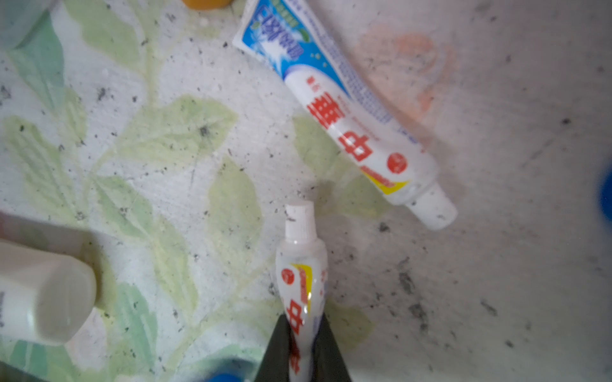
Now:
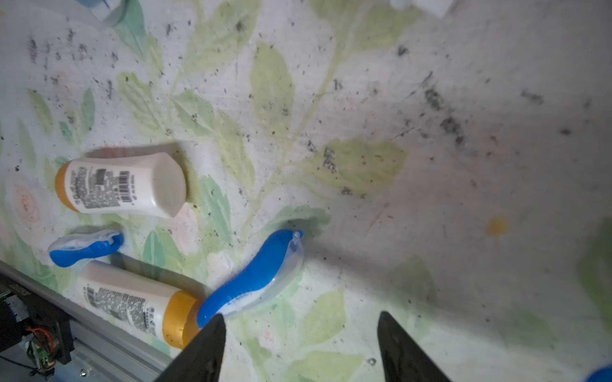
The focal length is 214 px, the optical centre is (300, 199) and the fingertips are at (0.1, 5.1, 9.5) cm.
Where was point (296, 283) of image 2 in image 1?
out of view
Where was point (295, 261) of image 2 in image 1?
out of view
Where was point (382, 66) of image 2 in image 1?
[362, 234]
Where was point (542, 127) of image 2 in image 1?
[493, 337]
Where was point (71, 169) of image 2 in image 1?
out of view
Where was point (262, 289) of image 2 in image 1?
out of view
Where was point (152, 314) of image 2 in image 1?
out of view
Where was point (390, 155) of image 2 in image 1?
[357, 322]
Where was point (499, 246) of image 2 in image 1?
out of view
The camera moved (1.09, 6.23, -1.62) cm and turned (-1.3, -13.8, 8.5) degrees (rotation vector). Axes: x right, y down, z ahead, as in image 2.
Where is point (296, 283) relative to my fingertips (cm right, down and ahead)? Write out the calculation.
Match in image 1: out of view, so can't triangulate
Depth ≈ 13.4 cm
Right of the camera ≈ -0.2 cm
Down from the camera ≈ 4.9 cm
From the fingertips = (right, down, depth) − fingertips = (-0.2, 4.9, 13.4) − (0.1, 5.1, 9.5) = (-0.3, -0.2, 3.9) cm
Between the fingers? no
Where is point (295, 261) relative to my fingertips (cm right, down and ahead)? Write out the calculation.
Match in image 1: out of view, so can't triangulate
Depth ≈ 12.2 cm
Right of the camera ≈ -0.3 cm
Down from the camera ≈ 3.3 cm
From the fingertips = (right, down, depth) − fingertips = (-0.3, 3.3, 12.2) − (0.1, 5.1, 9.5) = (-0.4, -1.8, 2.7) cm
Between the fingers? no
